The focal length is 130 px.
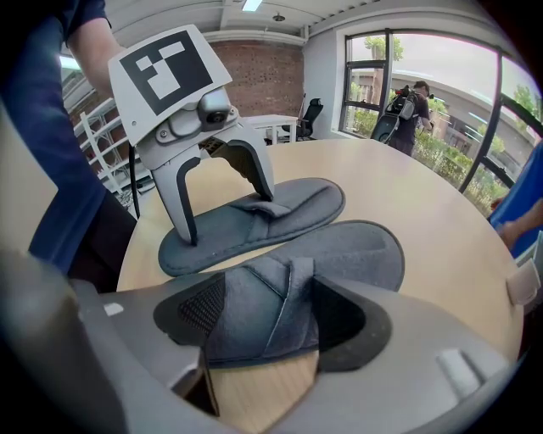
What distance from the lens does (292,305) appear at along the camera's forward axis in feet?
0.260

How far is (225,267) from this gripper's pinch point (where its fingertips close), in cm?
4.2

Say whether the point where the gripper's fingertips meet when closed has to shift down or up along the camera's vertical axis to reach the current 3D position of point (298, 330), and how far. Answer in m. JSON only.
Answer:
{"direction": "down", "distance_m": 0.029}

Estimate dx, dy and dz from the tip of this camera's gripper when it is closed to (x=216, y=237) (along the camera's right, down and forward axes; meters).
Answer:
(-0.056, -0.023, 0.037)

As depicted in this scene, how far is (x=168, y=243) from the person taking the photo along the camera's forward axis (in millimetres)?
141

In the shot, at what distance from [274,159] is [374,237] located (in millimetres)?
278

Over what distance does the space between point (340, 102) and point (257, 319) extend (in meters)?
3.266

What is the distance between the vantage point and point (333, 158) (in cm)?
31.5

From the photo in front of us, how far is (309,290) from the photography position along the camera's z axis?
8.5cm

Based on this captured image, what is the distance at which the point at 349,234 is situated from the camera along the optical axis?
0.380ft

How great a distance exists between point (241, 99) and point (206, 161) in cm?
298.3

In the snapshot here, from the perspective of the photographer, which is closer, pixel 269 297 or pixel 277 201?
pixel 269 297

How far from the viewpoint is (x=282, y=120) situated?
3.625 feet

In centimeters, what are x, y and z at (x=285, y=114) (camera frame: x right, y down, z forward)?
(39.4, -246.5, 272.4)

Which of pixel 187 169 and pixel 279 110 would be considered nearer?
pixel 187 169

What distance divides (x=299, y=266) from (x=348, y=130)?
10.532 feet

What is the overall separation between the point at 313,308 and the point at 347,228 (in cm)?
8.4

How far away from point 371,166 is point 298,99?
11.561ft

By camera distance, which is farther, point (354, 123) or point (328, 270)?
point (354, 123)

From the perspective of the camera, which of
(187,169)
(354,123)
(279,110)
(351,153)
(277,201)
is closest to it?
(187,169)

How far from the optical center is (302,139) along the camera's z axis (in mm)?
2438

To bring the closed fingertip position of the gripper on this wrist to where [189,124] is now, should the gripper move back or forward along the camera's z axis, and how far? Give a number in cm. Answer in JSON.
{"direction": "back", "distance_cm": 2.1}

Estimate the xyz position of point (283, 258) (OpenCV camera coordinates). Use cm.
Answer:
(1.2, 4.1, 10.8)

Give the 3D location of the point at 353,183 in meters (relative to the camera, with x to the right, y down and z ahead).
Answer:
(0.169, -0.058, 0.228)

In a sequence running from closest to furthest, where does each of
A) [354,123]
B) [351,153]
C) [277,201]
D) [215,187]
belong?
[277,201]
[215,187]
[351,153]
[354,123]

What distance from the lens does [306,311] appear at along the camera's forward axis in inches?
2.98

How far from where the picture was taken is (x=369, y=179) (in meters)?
0.238
